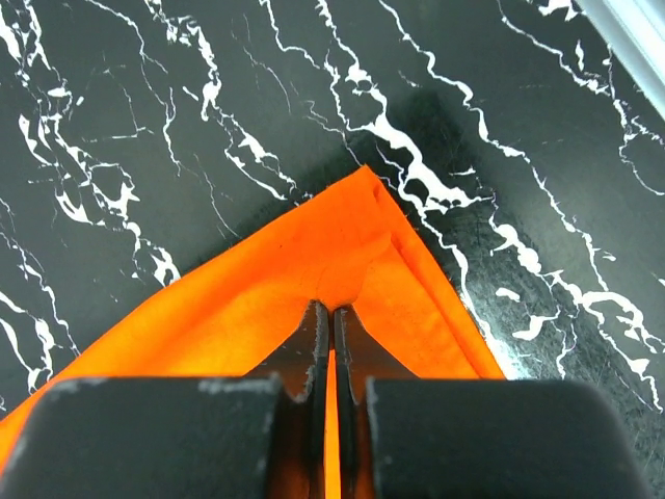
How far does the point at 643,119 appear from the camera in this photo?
0.583 ft

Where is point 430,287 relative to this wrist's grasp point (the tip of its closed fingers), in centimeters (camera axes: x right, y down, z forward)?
(4.7, -0.3, 4.8)

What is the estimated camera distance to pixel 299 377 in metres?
0.078

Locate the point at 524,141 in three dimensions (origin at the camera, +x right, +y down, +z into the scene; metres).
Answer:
(0.088, -0.053, 0.190)

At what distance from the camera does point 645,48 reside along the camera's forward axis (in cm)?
17.5

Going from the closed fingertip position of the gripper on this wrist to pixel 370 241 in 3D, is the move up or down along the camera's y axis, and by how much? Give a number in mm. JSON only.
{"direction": "up", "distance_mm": 25}

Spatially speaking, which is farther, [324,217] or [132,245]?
[132,245]

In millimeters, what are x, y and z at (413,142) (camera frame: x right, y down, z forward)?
(38, -55, 201)

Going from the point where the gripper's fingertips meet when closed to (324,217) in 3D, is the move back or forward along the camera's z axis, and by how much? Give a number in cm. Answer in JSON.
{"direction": "forward", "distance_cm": 4.8}

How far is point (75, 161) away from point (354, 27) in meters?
0.184

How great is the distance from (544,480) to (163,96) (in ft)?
0.828

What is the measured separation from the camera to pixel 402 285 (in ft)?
0.641

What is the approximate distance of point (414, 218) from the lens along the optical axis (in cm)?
20.5

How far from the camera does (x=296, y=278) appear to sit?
0.193 meters

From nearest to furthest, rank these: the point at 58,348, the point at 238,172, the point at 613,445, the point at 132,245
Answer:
the point at 613,445, the point at 238,172, the point at 132,245, the point at 58,348

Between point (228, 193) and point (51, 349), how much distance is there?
0.168m

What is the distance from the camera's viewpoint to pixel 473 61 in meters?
0.190

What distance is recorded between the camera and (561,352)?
19.7 centimetres

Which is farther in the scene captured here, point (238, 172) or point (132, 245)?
point (132, 245)

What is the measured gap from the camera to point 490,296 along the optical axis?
20.2 centimetres

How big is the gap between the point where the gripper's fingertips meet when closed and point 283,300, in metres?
0.052

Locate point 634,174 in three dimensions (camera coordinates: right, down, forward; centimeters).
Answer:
(13.4, -3.6, 18.1)

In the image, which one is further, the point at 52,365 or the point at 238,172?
the point at 52,365

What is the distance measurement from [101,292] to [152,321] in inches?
2.37

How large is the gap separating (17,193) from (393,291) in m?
0.249

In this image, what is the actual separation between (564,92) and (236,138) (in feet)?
0.537

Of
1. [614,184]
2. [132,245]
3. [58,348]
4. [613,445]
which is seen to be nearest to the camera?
[613,445]
